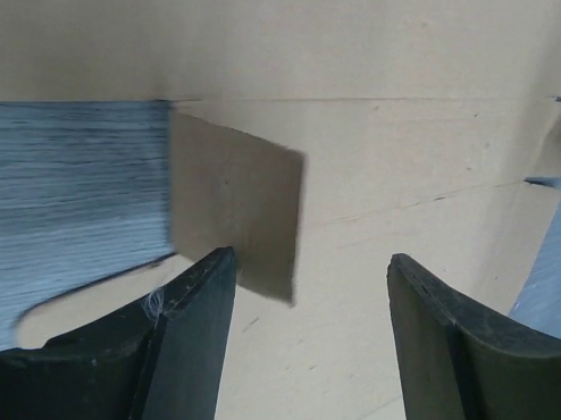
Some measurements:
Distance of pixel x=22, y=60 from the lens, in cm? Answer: 12 cm
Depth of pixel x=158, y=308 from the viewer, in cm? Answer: 10 cm
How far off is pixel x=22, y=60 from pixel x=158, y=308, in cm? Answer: 8 cm
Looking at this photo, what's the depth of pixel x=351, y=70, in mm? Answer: 181 mm
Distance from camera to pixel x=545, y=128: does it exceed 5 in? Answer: yes
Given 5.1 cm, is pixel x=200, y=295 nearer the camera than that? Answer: no
